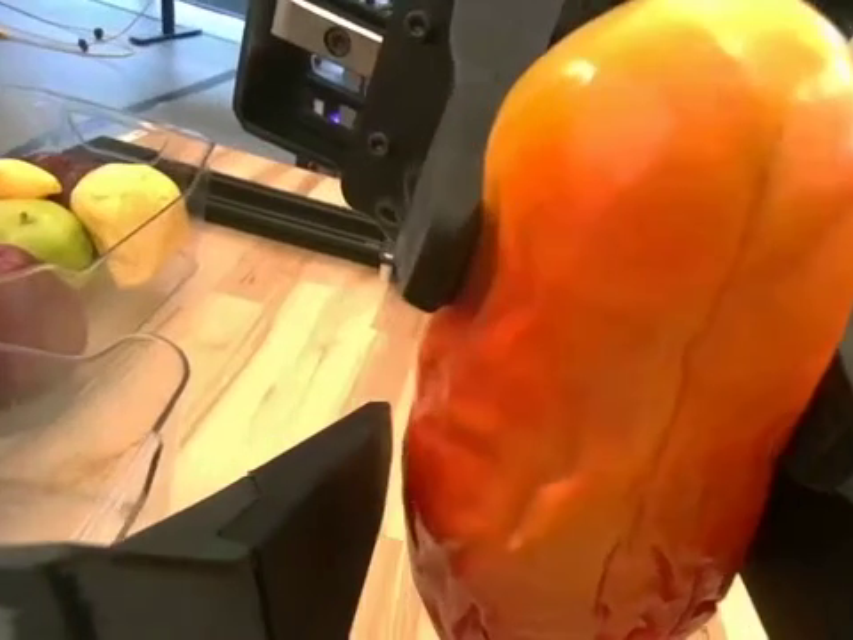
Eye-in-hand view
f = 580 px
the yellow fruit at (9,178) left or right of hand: left
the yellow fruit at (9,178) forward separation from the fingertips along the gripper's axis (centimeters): 29.0
